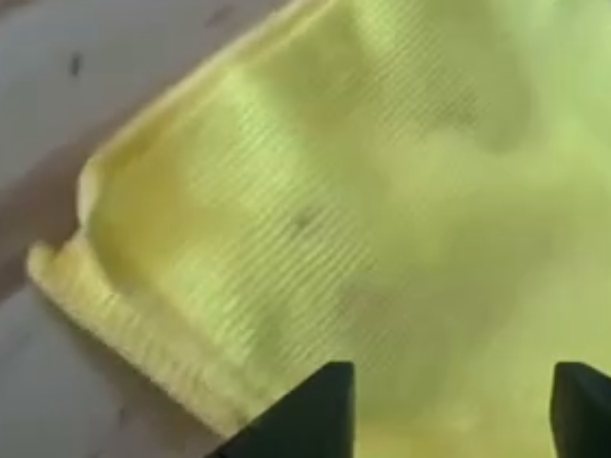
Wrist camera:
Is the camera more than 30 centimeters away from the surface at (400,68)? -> No
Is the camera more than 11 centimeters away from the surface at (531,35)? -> Yes
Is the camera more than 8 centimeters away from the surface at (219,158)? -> Yes
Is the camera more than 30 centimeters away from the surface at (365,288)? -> No
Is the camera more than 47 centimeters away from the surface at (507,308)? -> No
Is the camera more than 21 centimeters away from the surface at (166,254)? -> No
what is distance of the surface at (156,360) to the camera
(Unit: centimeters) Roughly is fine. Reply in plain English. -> 14 centimeters from the camera.
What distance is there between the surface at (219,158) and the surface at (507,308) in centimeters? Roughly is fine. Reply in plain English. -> 9 centimeters or so.
